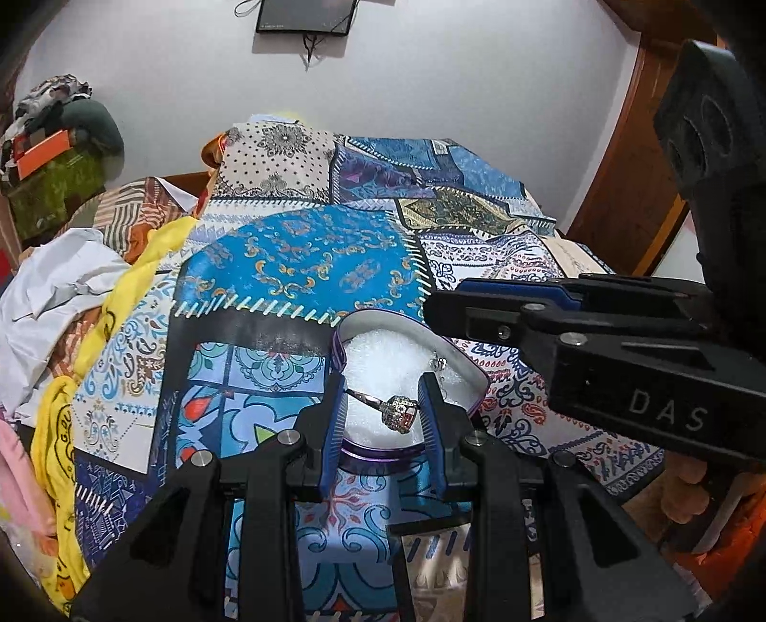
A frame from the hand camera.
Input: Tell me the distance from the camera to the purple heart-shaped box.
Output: 0.125 meters
